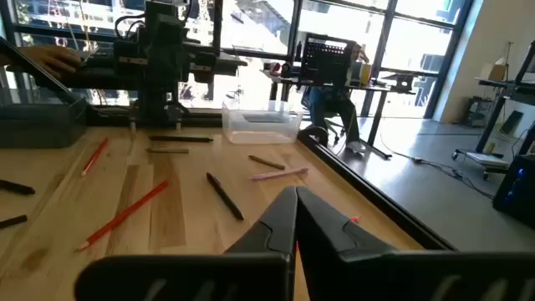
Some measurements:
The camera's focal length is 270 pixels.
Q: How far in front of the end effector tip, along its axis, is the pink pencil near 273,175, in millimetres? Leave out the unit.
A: 383
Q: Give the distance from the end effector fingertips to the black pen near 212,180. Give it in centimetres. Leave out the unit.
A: 38.7
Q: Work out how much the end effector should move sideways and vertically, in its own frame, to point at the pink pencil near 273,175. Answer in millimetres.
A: 8 to the left, 174 down
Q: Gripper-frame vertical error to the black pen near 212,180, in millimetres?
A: 160 down
